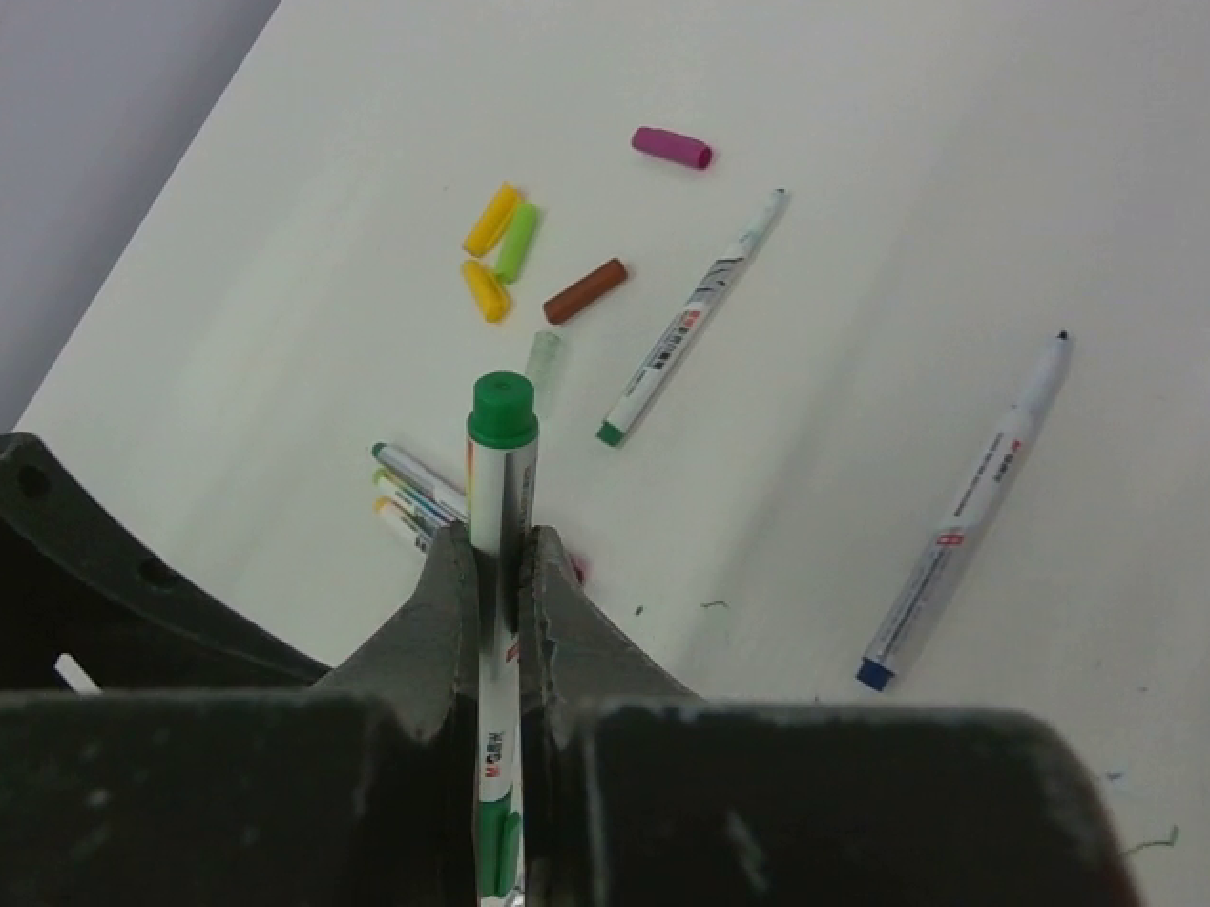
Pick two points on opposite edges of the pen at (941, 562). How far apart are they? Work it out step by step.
Actual size ≈ 13.0 cm
Edge pixels: (872, 686), (1069, 339)
Size in pixels = √((1069 - 872)² + (686 - 339)²) = 399 px
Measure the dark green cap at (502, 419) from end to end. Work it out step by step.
Actual size ≈ 1.1 cm
Edge pixels: (502, 373), (502, 447)
Size in pixels = 447 - 373 = 74 px
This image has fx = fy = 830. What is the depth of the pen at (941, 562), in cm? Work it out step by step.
Distance = focal length × actual size / size in pixels = 830 × 13.0 / 399 = 27.0 cm
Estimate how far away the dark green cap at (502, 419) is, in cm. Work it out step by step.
Distance = focal length × actual size / size in pixels = 830 × 1.1 / 74 = 12.3 cm
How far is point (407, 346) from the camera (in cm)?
44.5
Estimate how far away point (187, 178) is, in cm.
67.0
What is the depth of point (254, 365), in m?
0.518
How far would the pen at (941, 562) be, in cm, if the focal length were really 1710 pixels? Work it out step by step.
Distance = focal length × actual size / size in pixels = 1710 × 13.0 / 399 = 55.7 cm
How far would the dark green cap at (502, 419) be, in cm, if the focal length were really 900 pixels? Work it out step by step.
Distance = focal length × actual size / size in pixels = 900 × 1.1 / 74 = 13.4 cm
